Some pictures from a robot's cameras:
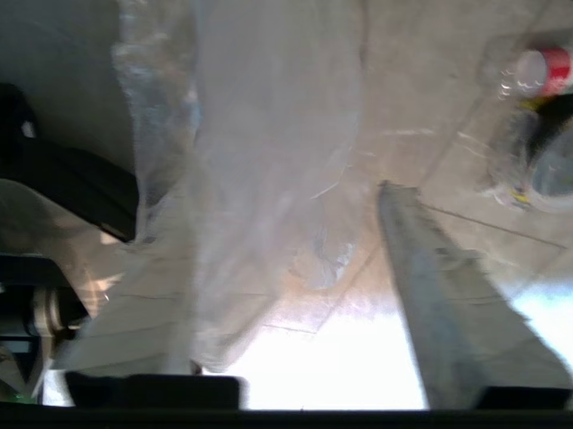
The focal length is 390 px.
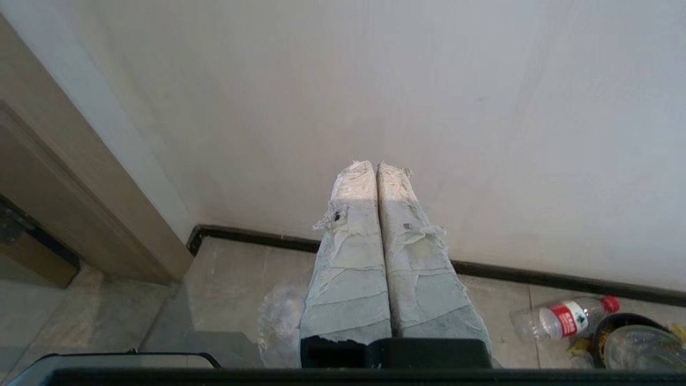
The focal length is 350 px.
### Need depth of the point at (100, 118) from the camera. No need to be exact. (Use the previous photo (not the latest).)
around 56 cm

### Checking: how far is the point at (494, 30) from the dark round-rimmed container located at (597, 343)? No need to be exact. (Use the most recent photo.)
around 63 cm

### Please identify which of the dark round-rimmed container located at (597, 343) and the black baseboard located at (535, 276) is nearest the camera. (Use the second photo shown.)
the dark round-rimmed container

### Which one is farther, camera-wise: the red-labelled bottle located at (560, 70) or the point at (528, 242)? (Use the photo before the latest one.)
the point at (528, 242)

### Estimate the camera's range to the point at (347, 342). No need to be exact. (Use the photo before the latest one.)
around 101 cm

